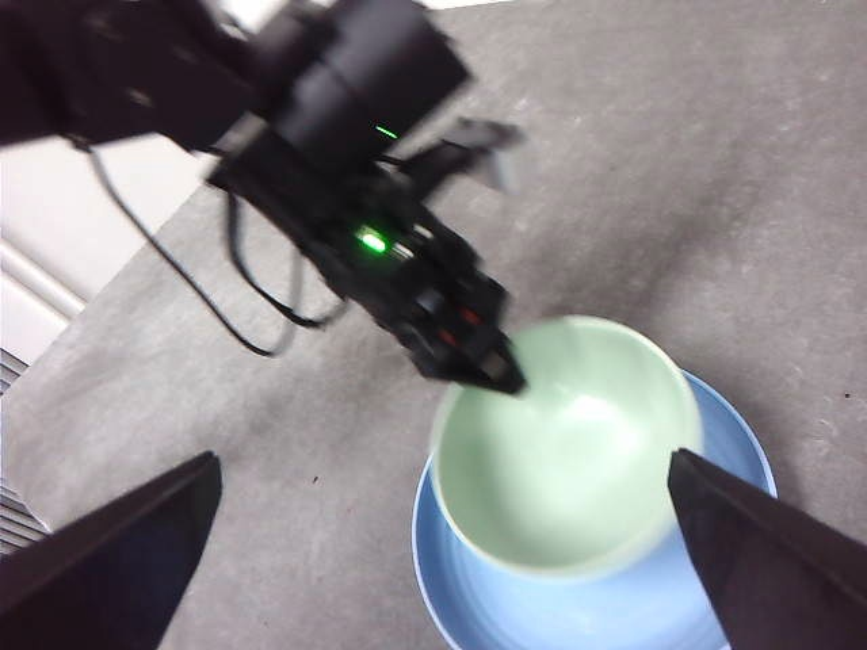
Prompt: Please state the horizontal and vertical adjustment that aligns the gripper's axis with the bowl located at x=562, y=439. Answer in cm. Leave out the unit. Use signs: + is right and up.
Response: (6.6, -11.3)

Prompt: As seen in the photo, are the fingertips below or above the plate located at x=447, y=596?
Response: above

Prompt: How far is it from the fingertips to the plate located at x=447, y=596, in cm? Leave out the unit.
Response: 25.3

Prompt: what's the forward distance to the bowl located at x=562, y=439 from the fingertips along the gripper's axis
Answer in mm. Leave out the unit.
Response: 192

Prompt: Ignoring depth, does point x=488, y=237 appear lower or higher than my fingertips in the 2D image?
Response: higher

